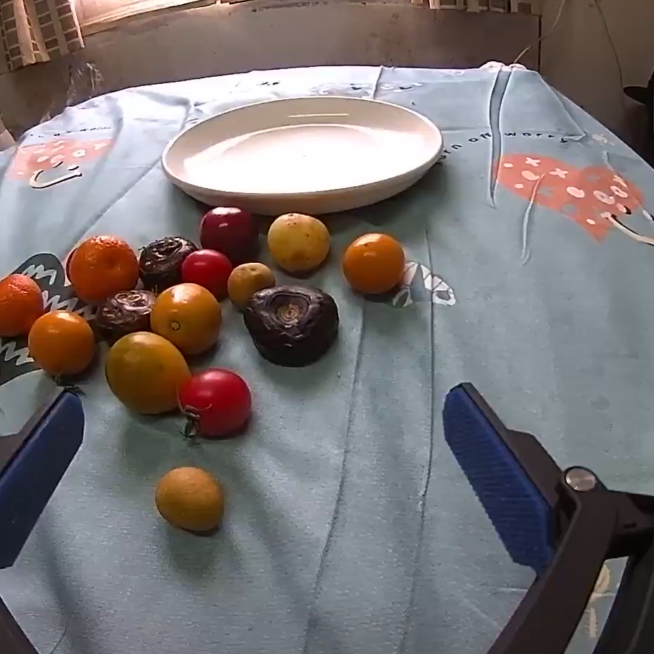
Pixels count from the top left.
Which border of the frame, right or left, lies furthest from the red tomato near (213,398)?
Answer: right
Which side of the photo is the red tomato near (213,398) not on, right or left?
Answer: right
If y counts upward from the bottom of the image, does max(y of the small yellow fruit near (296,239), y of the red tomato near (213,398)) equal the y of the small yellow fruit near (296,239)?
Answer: yes
